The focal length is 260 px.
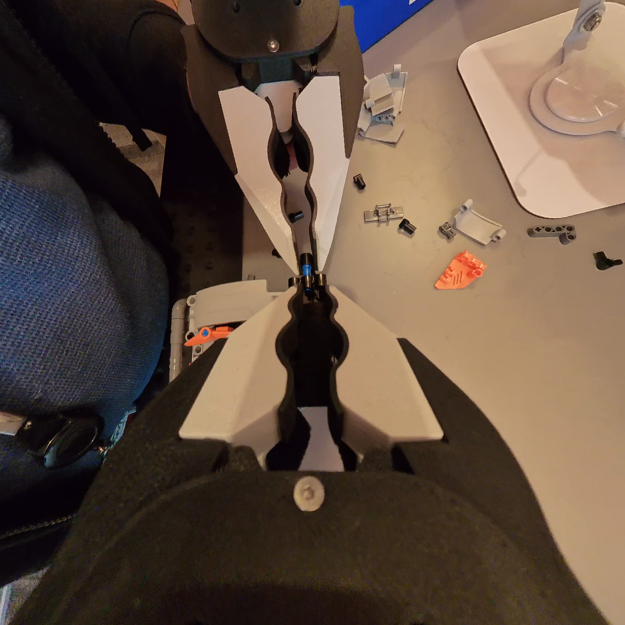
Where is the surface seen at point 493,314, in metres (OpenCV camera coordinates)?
(0.158, 0.002, 0.229)

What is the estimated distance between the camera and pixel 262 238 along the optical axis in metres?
0.290

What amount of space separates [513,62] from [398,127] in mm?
137

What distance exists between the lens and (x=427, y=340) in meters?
0.234

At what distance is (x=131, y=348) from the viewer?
0.609 feet

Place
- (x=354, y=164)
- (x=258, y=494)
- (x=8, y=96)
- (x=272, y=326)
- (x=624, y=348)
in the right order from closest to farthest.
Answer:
(x=258, y=494) < (x=272, y=326) < (x=8, y=96) < (x=624, y=348) < (x=354, y=164)

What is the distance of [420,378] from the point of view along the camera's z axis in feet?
0.260

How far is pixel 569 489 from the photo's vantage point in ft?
0.629

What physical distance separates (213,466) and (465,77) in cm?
41.5

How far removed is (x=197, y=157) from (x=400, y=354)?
337 millimetres

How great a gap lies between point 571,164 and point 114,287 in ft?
1.295

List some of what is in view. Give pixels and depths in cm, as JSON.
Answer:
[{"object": "curved grey panel", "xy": [478, 225], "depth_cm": 24.7}, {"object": "grey L-beam", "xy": [551, 232], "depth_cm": 22.9}, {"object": "orange panel", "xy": [460, 270], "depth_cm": 24.1}, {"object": "blue pin", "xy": [306, 269], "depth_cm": 15.0}]

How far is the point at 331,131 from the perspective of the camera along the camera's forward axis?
0.141 m

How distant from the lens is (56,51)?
21.1 centimetres

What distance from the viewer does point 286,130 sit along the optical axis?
0.167m

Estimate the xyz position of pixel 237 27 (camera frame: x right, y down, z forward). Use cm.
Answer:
(-3.6, -13.9, 12.8)

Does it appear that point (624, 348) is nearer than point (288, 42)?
No

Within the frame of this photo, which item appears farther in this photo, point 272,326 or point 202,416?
point 272,326
